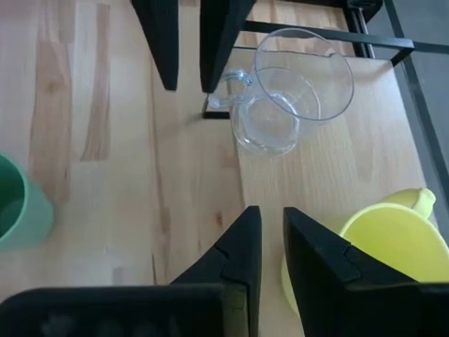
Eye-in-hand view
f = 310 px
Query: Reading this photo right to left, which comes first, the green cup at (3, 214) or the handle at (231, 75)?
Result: the handle
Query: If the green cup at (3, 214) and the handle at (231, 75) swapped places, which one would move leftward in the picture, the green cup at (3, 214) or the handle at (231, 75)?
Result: the handle
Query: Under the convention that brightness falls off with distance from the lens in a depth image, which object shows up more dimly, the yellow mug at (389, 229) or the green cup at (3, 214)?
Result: the green cup
